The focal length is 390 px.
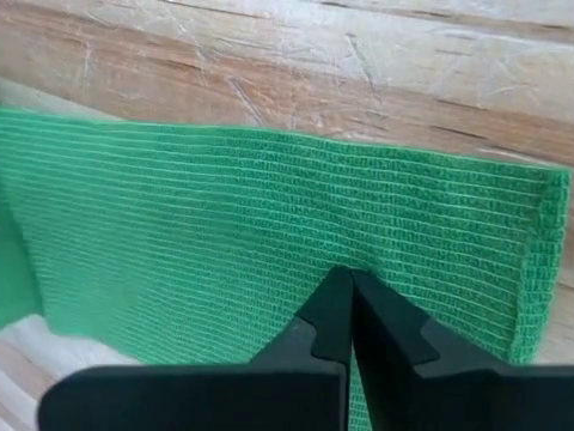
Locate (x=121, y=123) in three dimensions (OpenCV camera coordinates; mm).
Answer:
(-51, -28, 123)

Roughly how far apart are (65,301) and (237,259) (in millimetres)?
93

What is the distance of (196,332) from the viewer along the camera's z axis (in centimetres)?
13.3

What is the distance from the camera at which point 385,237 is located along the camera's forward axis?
0.300 feet

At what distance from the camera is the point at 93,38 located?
0.397ft

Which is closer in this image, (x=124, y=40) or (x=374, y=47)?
(x=374, y=47)

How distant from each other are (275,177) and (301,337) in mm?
47

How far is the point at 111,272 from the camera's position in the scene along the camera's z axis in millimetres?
147

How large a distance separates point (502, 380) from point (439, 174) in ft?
0.179

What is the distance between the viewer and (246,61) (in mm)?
99

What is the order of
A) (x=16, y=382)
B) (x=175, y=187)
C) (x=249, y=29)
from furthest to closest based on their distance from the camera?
(x=16, y=382)
(x=175, y=187)
(x=249, y=29)

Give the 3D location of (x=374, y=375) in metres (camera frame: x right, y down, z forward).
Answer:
(0.018, 0.033, 0.078)

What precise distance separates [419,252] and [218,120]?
0.063 metres

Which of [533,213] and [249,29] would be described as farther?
[249,29]

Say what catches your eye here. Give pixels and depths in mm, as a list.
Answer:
- strip (285, 250): 107 mm

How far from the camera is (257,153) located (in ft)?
0.337

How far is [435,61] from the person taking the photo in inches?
3.10

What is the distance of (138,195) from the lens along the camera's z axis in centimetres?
12.8
